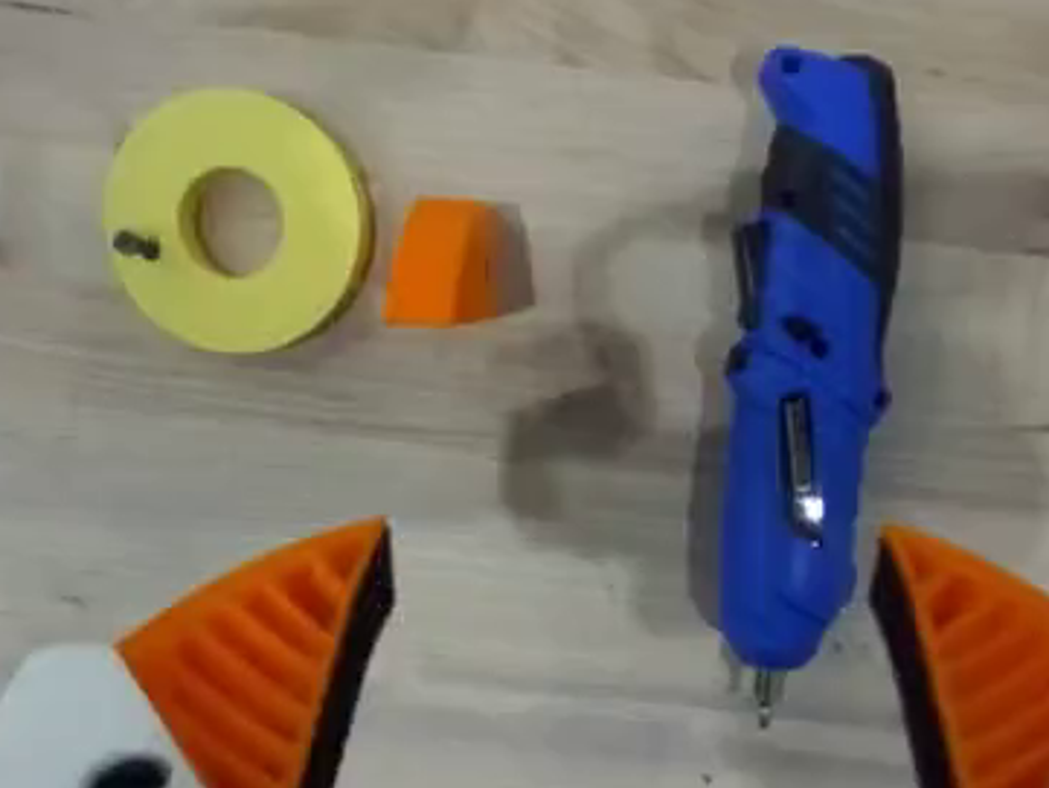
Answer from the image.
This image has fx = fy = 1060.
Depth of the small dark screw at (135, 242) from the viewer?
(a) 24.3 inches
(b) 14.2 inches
(b)
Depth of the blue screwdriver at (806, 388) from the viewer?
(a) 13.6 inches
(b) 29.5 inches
(a)
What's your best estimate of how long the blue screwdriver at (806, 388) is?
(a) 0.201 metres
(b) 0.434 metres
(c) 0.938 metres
(a)
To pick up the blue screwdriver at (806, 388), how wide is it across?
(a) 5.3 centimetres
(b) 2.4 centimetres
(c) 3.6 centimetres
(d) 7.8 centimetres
(a)
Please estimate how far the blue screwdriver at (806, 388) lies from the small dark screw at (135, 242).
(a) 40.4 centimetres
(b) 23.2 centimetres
(b)
